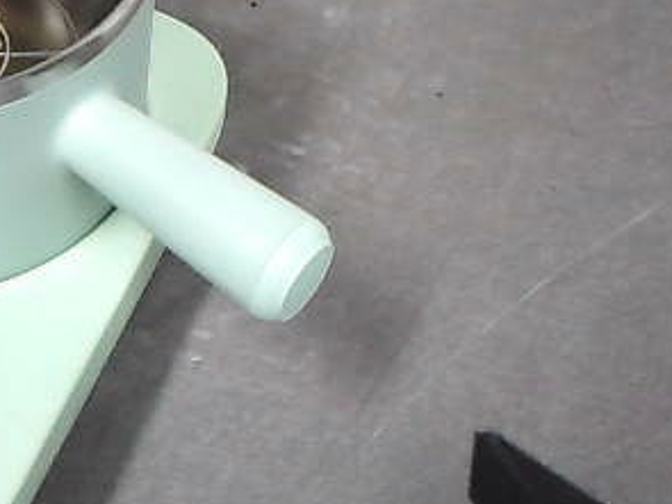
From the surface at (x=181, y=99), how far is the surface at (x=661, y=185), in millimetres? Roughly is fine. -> About 222 mm
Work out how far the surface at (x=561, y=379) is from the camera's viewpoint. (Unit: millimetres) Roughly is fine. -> About 405 mm
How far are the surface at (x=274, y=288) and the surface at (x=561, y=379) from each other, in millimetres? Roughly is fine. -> About 173 mm
